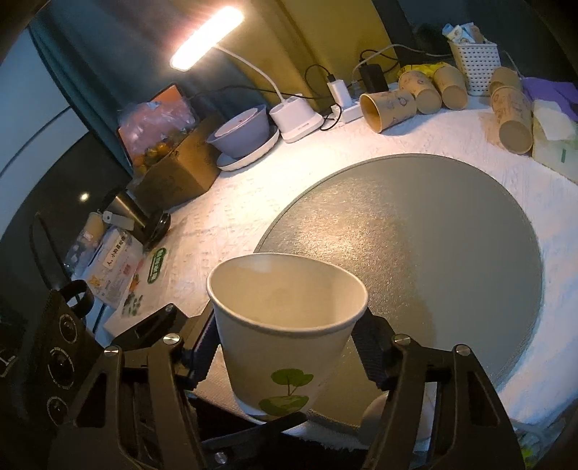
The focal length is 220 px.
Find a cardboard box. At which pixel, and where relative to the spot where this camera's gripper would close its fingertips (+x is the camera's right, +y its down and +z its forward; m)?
(177, 169), offset (-0.247, -0.189, 0.317)

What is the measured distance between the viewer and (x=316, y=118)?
0.436m

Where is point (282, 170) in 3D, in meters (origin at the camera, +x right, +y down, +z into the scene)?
(-0.006, -0.117, 0.383)

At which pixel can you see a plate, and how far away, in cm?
(255,157), 44.8 cm

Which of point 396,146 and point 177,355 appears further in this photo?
point 396,146

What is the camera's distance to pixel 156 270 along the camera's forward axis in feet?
1.272

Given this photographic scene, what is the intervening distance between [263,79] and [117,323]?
0.636m

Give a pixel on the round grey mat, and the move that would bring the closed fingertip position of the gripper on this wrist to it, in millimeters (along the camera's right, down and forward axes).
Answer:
(433, 246), offset (128, -28, 34)

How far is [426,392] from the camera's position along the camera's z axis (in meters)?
0.097

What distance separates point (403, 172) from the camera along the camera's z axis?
23.4 cm

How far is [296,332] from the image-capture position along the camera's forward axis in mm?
65

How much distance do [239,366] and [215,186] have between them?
46.6 centimetres

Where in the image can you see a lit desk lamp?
(205, 36)

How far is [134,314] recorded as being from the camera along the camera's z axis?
0.334 m

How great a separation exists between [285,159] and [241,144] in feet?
0.406

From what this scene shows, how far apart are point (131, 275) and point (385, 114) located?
0.617 m

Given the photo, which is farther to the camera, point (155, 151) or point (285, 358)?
point (155, 151)

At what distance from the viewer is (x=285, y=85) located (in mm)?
429

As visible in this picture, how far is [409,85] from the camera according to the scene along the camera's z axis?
28.6 cm

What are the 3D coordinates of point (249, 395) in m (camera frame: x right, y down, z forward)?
(-0.017, 0.075, 0.085)

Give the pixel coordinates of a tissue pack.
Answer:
(552, 141)

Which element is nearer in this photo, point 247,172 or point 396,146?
point 396,146

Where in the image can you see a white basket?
(474, 65)
